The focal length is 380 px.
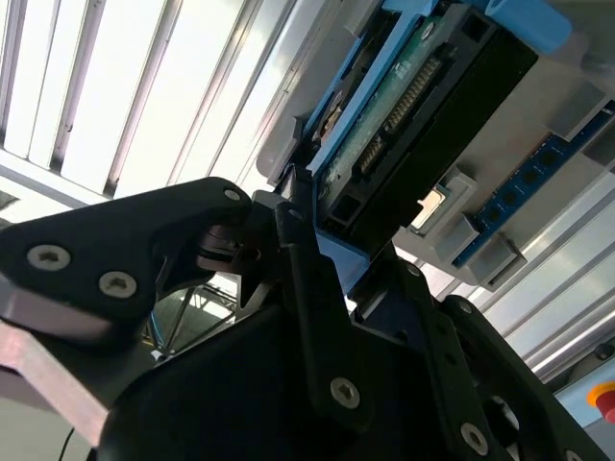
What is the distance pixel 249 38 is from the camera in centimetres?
23.0

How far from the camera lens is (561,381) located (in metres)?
0.360

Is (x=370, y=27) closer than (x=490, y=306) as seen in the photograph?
Yes

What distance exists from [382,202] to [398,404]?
58 mm

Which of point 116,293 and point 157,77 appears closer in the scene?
point 116,293

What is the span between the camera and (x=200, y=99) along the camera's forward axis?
0.819 ft

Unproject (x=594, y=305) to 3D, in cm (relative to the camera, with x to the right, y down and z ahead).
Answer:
(25.4, 6.8, 33.2)

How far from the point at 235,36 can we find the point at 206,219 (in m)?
0.176

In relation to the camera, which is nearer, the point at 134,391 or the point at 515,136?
the point at 134,391

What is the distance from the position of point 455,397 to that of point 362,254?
2.03 inches

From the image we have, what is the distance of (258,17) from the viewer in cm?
22.4

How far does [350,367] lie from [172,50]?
0.762 feet

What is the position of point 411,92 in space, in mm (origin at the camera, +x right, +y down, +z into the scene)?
(30, -38, 107)

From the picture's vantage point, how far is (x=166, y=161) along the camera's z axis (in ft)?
0.899

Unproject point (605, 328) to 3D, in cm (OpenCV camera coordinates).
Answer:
(27.5, 9.2, 34.5)

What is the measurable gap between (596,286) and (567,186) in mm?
117

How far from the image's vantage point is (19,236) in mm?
66

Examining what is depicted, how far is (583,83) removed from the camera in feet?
0.734

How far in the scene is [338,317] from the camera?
0.265ft

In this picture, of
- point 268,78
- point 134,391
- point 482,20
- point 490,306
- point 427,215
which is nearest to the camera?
point 134,391

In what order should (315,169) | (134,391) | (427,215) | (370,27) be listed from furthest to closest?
1. (427,215)
2. (370,27)
3. (315,169)
4. (134,391)

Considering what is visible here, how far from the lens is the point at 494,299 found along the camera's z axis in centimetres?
33.2

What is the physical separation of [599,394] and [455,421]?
368mm
